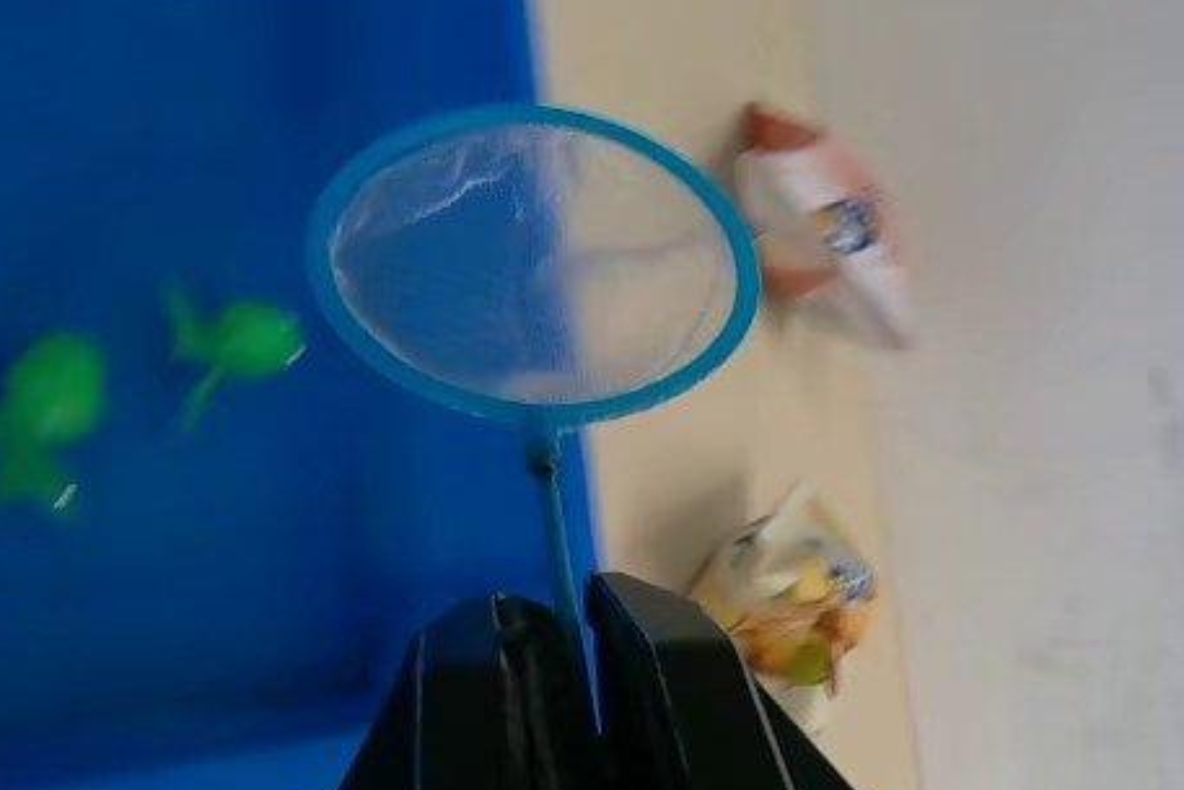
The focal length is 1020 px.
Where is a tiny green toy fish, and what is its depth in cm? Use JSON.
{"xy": [252, 338], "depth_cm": 26.4}
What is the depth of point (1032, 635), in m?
0.614
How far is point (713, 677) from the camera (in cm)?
7.1
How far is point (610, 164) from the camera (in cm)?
19.0
